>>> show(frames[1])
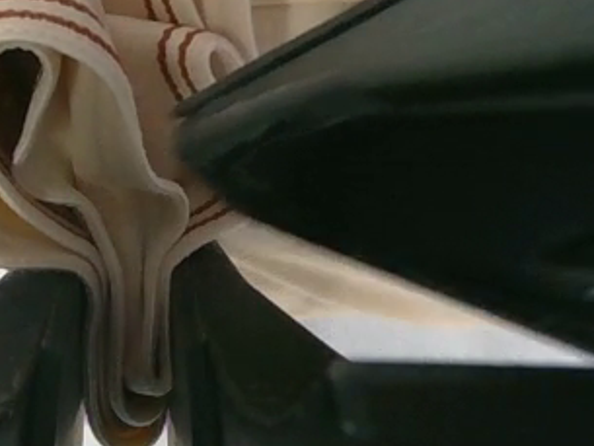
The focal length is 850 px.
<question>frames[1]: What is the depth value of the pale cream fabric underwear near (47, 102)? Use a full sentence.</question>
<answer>The depth of the pale cream fabric underwear near (47, 102) is 91 millimetres.</answer>
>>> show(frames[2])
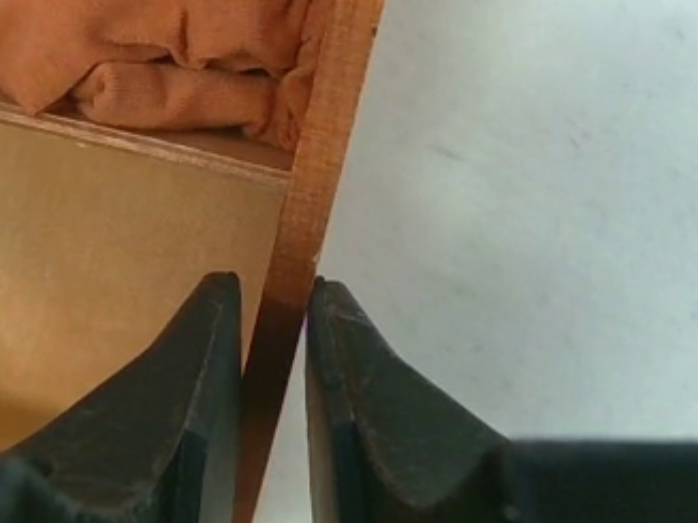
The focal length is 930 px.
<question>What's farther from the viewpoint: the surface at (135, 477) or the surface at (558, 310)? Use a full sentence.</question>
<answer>Given the surface at (135, 477) and the surface at (558, 310), the farther one from the lens is the surface at (558, 310).</answer>
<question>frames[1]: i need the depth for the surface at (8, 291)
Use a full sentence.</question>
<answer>Seen from the camera, the surface at (8, 291) lies at a depth of 101 millimetres.</answer>
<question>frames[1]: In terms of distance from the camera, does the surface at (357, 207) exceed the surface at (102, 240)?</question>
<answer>No.</answer>
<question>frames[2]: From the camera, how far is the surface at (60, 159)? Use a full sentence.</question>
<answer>The distance between the lens and the surface at (60, 159) is 178 millimetres.</answer>
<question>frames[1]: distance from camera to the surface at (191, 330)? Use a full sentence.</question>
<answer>In camera coordinates, the surface at (191, 330) has a depth of 94 millimetres.</answer>
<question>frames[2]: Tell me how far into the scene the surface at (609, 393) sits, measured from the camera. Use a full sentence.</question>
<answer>The camera sees the surface at (609, 393) at a depth of 190 millimetres.</answer>
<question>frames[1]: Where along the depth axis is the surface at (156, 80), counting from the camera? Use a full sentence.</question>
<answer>The surface at (156, 80) appears at a camera distance of 104 millimetres.</answer>
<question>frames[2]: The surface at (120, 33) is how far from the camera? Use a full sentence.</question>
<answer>Measured from the camera, the surface at (120, 33) is 130 millimetres away.</answer>
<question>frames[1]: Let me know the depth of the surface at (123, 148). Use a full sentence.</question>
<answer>The range from the camera to the surface at (123, 148) is 97 millimetres.</answer>
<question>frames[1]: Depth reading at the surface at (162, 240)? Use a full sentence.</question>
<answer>The range from the camera to the surface at (162, 240) is 109 millimetres.</answer>
